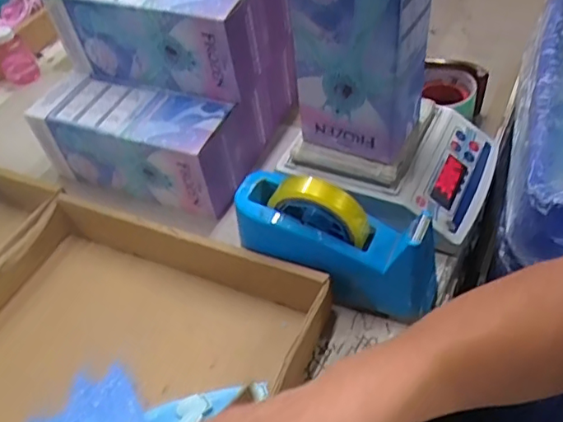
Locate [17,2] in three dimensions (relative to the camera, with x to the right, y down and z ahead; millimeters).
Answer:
(-485, -384, 1024)

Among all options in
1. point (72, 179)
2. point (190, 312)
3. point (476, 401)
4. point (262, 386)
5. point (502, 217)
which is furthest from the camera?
point (72, 179)

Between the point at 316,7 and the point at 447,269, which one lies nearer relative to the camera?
the point at 316,7

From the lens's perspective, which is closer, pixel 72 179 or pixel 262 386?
pixel 262 386

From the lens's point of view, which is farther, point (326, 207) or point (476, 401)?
point (326, 207)

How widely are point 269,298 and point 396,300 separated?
0.431 ft

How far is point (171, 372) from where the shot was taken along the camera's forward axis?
0.539 m

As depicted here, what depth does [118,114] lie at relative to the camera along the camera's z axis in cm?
66.0

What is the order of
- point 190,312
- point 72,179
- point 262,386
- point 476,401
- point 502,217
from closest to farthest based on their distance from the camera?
point 476,401 < point 262,386 < point 190,312 < point 502,217 < point 72,179

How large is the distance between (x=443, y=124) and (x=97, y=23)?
42.3 centimetres

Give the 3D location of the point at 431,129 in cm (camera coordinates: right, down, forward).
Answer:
(17.6, -9.5, 65.2)

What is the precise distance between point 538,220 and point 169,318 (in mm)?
369

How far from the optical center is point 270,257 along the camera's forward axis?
0.550 m

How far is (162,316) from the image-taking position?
575 mm

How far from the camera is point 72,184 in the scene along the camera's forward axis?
759 mm

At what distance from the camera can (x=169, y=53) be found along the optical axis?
2.090 feet

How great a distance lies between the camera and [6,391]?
0.567m

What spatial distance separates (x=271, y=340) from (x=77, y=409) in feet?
0.620

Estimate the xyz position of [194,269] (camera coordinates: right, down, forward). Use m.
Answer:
(-0.095, 0.064, 0.608)

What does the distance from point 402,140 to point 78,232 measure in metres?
0.390

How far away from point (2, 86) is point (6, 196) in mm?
317

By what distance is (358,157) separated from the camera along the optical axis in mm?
601

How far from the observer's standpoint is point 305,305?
0.554 metres
